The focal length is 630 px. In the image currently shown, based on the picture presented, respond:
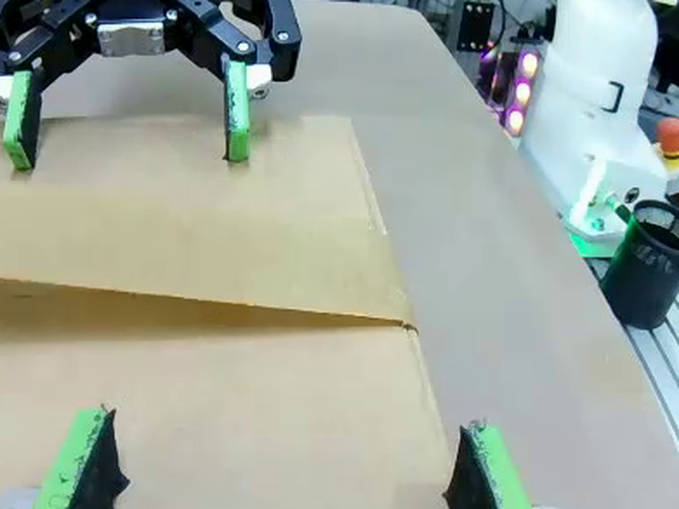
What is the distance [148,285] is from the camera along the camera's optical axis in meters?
0.193

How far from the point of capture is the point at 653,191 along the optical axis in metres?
0.657

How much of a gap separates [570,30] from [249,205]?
0.475 m

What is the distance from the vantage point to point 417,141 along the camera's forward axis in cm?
49.8

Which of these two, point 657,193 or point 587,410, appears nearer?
point 587,410

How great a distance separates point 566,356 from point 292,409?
232mm

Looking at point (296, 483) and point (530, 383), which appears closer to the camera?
point (296, 483)

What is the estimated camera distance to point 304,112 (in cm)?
51.8

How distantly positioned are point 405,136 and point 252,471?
39.3 cm

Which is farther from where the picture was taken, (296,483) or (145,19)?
(145,19)

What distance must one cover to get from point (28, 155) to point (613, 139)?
56.1cm

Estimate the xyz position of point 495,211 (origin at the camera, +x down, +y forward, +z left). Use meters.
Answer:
(-0.031, 0.443, -0.112)

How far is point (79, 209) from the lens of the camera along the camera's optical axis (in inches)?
8.34

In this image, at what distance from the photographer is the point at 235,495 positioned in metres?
0.140

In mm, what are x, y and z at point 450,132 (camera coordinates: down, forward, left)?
(-101, 516, -94)

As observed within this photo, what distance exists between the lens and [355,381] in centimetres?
17.3

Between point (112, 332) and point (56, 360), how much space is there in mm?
24

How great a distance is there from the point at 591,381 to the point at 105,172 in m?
0.274

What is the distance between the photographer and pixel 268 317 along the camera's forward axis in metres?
0.203

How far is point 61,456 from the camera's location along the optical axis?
0.108 m

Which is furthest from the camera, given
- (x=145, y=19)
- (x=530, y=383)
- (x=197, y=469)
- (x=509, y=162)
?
(x=509, y=162)

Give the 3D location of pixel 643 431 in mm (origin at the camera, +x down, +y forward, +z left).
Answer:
(93, 307, -167)

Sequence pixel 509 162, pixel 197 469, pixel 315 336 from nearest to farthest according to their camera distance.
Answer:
pixel 197 469, pixel 315 336, pixel 509 162
